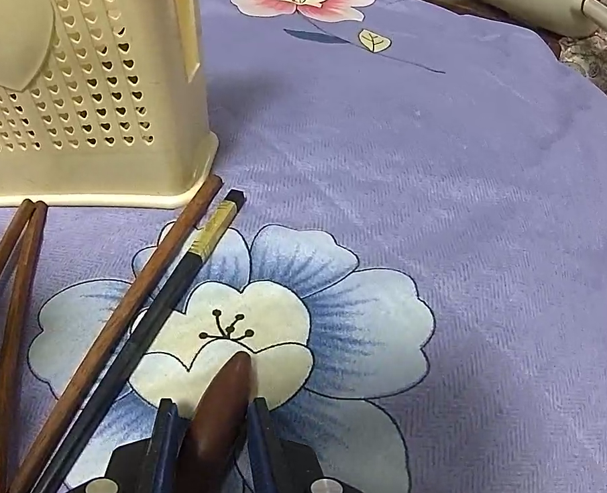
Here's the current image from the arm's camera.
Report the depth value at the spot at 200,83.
17.8 centimetres
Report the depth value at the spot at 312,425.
12.0 centimetres
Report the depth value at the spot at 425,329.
14.5 centimetres
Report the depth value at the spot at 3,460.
9.7 centimetres
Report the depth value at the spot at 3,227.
17.2 centimetres
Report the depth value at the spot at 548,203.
19.6 centimetres
